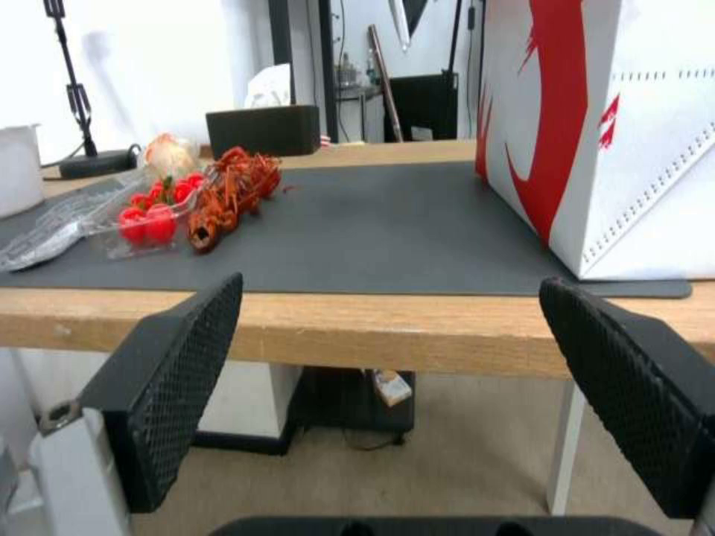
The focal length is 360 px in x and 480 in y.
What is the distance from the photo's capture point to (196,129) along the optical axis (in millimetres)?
877

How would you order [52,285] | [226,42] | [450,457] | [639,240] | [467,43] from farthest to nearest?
[467,43]
[450,457]
[226,42]
[52,285]
[639,240]

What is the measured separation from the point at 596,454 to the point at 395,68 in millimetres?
2322

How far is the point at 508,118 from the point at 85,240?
446 millimetres

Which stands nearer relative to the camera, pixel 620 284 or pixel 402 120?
pixel 620 284

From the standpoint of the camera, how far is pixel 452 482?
106.9 centimetres

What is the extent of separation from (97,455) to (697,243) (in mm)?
307

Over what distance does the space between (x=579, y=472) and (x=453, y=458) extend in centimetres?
34.7

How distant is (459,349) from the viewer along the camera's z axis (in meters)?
0.210

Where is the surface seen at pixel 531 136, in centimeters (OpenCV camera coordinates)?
(13.7, -8.0, 28.9)

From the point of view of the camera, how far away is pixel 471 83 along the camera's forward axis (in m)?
2.555

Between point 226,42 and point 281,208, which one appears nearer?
point 281,208

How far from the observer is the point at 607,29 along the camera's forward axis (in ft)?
0.663

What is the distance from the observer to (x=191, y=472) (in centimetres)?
116.1

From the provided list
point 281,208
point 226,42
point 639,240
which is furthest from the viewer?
point 226,42

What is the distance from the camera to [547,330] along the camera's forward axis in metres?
0.202

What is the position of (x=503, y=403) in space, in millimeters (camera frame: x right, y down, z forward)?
(514, 356, 1292)

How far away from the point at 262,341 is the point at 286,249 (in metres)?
0.108

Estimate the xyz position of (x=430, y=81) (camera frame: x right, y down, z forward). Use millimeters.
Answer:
(518, -1032, 2634)

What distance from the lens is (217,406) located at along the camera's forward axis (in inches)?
47.12

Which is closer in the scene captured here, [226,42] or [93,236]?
[93,236]

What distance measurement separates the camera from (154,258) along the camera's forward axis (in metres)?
0.337

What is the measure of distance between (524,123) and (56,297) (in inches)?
15.56
